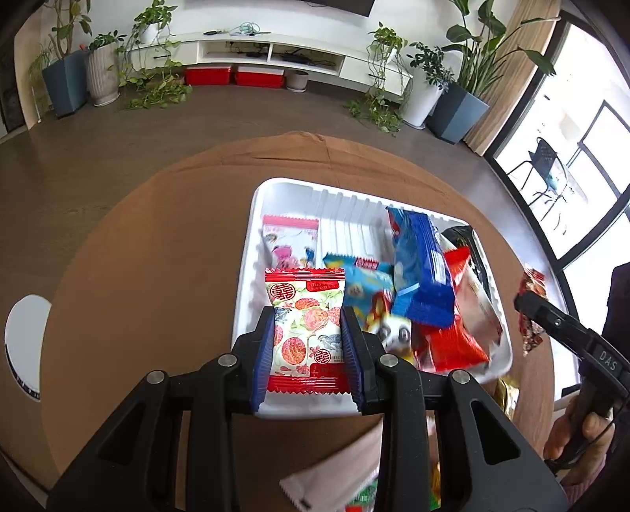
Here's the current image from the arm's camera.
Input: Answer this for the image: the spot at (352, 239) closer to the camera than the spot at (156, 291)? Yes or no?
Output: no
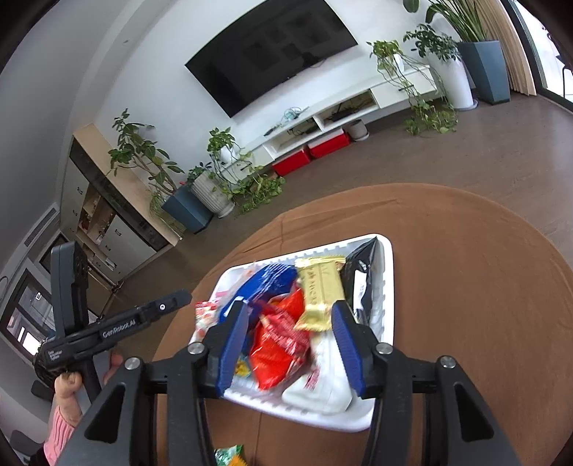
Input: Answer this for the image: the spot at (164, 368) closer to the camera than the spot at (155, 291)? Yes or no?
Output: yes
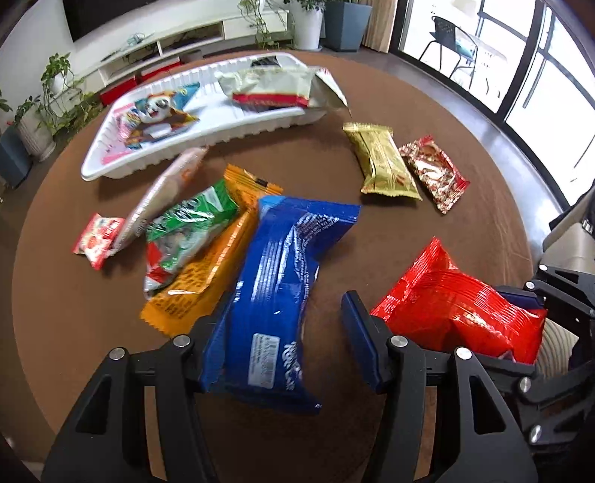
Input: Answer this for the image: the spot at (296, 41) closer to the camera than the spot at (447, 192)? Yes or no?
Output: no
